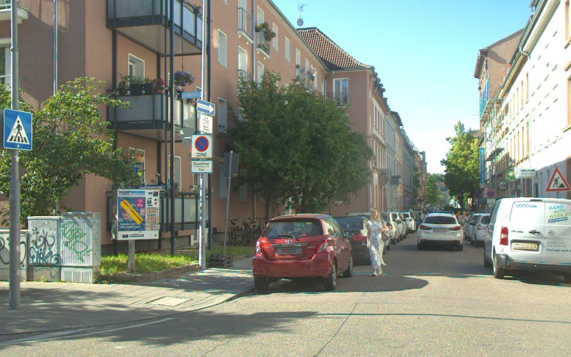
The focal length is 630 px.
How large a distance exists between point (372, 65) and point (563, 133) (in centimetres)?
2858

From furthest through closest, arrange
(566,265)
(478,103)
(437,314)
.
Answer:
1. (478,103)
2. (566,265)
3. (437,314)

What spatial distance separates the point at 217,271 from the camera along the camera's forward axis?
15554 mm

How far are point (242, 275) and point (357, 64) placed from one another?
39057mm

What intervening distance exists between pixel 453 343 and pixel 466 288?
5407 mm

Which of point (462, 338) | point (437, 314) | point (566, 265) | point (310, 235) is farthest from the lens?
point (566, 265)

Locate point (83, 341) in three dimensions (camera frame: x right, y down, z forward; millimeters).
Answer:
(-2532, 1944, 7803)

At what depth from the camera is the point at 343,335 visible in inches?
306

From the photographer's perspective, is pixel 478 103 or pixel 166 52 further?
pixel 478 103

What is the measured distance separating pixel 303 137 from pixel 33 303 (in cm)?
1520

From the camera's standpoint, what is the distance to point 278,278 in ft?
43.0

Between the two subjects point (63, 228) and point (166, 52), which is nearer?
point (63, 228)

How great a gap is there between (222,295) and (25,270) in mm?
4388

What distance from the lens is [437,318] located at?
8855mm

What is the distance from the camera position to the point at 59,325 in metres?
8.98

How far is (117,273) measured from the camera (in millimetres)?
13281

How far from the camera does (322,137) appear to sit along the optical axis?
2591cm

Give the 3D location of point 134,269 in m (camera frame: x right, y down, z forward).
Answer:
(-3.27, 1.88, 13.59)

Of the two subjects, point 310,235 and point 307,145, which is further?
point 307,145

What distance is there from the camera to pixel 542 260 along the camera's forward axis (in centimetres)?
1398

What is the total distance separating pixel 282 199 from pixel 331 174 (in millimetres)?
8540

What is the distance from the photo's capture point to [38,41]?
1756 cm

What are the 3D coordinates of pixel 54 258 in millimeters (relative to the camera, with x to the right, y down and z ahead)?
(-4814, 1591, 13027)
